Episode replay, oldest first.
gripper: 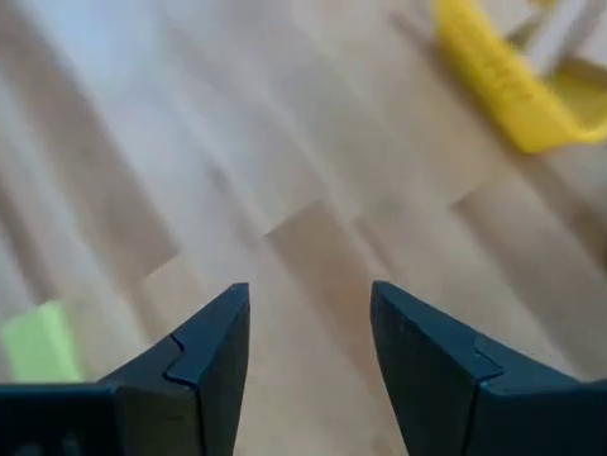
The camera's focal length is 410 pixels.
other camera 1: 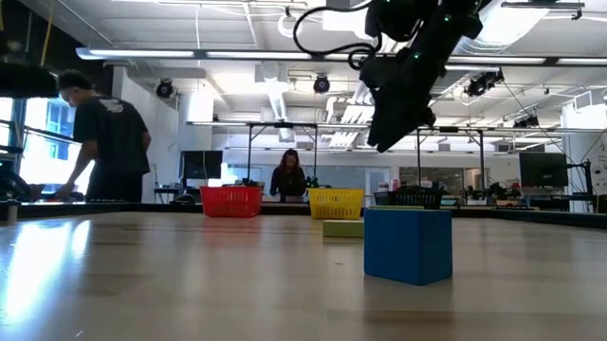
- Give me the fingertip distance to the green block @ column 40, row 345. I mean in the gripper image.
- Roughly 17.7 cm.
